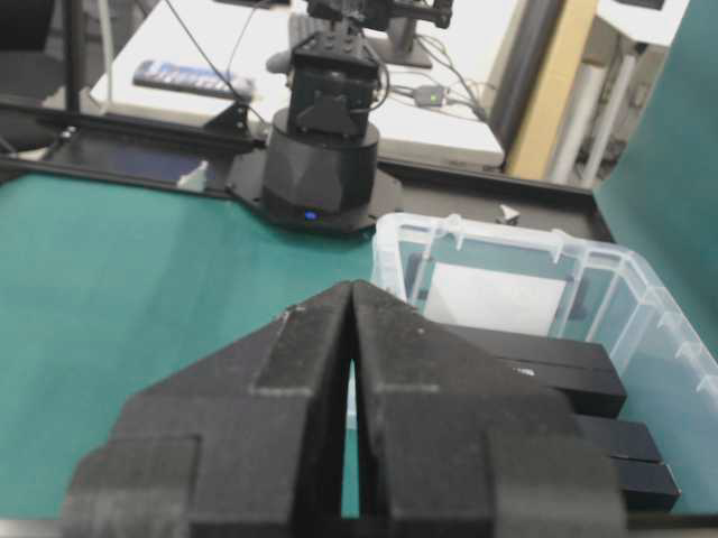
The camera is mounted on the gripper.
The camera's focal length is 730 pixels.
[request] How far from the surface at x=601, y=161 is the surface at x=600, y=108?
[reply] Looks like 23.2 centimeters.
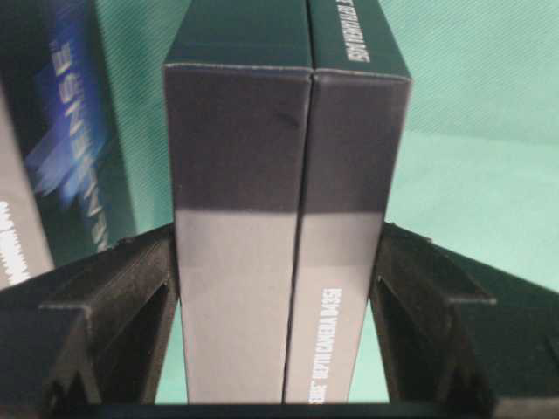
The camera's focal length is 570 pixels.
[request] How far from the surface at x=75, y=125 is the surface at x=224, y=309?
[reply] Looks like 9.0 centimeters.
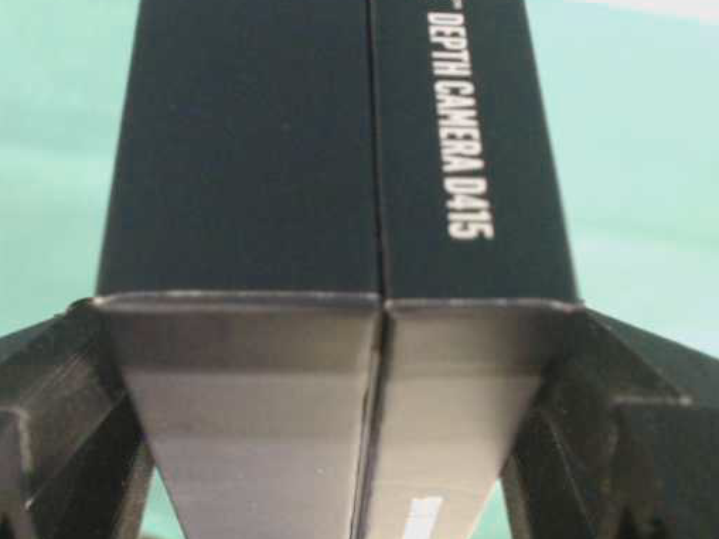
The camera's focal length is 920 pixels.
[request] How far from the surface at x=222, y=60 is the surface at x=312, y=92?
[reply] Looks like 1.1 centimeters.
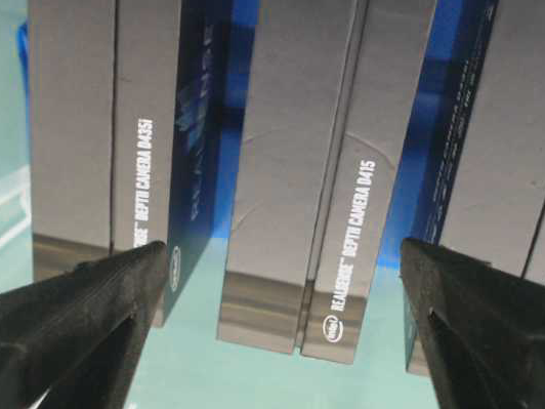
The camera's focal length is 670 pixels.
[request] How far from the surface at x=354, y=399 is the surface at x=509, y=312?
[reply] Looks like 31.8 centimeters.
